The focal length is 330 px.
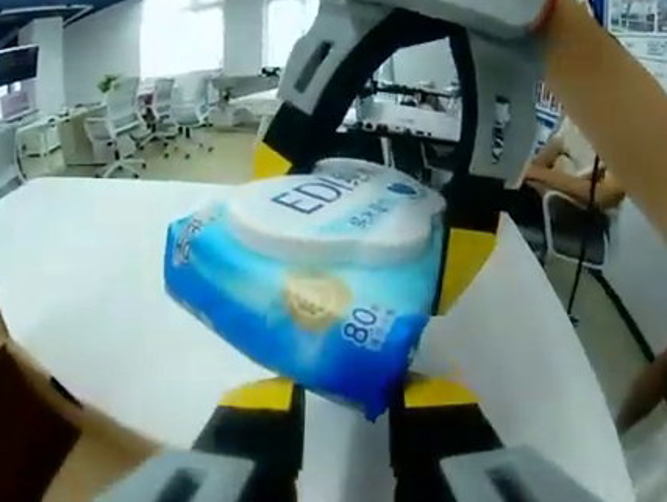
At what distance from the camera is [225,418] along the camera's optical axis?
0.081 meters

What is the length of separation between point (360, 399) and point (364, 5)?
0.473ft

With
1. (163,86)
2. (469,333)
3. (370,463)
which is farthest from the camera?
(163,86)

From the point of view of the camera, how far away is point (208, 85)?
11.370 feet

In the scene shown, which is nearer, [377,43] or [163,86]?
[377,43]

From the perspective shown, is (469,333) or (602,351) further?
(602,351)

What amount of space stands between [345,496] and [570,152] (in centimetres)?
127.8

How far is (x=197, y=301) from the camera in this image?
0.100 m

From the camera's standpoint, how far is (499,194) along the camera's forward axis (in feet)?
0.381

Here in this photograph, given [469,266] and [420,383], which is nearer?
[420,383]

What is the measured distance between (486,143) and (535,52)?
1.75 inches

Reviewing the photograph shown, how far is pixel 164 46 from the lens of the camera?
3530 mm

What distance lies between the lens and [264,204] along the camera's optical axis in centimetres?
11.0

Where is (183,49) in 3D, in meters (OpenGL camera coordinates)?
(-2.121, 2.765, -3.590)

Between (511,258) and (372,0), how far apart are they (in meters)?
0.343

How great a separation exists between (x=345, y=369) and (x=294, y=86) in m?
0.114

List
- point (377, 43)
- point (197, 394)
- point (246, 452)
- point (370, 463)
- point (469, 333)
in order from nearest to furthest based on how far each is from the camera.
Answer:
point (246, 452) < point (377, 43) < point (370, 463) < point (197, 394) < point (469, 333)

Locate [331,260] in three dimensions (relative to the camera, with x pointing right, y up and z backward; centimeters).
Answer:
(0.0, -0.3, -9.8)

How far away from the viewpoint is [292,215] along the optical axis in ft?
0.349

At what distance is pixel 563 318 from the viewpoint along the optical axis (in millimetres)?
267

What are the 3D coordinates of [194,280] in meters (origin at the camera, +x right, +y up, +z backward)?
(-0.045, -0.010, -0.099)

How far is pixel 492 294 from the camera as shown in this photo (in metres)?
0.302

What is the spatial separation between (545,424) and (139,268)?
0.409 meters
